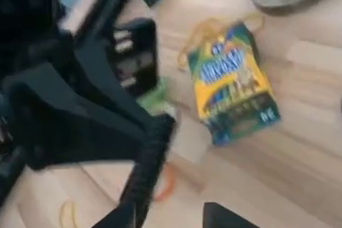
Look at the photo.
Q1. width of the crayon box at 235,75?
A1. Approximately 7.2 cm.

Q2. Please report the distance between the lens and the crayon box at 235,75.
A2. About 31.9 cm.

